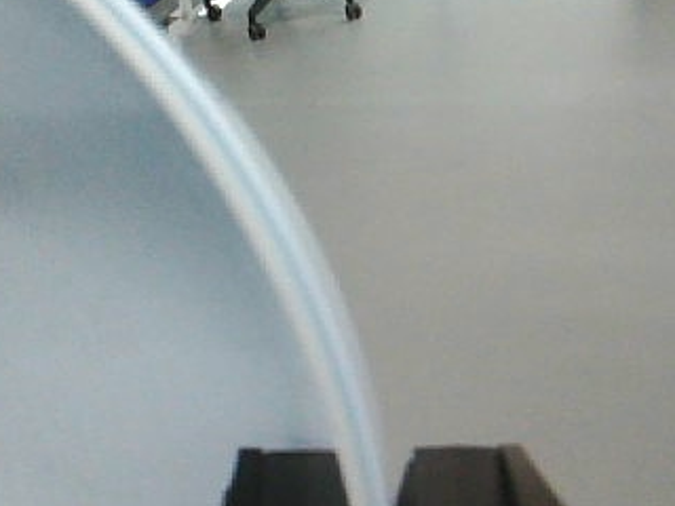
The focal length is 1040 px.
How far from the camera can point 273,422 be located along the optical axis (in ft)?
0.473

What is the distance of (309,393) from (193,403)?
0.065 feet

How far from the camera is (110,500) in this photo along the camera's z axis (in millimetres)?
153

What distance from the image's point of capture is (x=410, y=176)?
8.287 ft

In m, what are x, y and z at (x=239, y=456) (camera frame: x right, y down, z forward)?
(-0.012, 0.025, 0.129)

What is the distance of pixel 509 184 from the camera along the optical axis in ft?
7.910

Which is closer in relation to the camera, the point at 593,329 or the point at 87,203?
the point at 87,203

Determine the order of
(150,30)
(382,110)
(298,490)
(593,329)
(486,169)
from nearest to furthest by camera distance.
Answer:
(298,490) → (150,30) → (593,329) → (486,169) → (382,110)

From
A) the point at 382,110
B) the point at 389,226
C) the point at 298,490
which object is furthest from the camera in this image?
the point at 382,110

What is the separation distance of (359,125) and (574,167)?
665 millimetres

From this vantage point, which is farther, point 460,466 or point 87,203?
point 87,203

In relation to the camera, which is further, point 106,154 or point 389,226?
point 389,226

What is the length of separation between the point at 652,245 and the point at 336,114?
1132 mm

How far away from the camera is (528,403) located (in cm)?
171.1

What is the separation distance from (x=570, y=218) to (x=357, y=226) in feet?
1.514

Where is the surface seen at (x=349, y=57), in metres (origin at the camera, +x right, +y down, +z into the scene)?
(0.036, -0.623, 3.369)

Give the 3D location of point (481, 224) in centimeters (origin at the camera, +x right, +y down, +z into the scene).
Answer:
(30.9, -6.2, 226.0)

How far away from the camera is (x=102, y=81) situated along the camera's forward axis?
13.5 cm

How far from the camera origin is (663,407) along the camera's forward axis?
5.428 ft

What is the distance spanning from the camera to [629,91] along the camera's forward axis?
2.772 m

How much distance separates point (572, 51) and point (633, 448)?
1.762 m

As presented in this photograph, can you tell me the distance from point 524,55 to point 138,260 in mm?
3081

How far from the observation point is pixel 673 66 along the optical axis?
2.870m
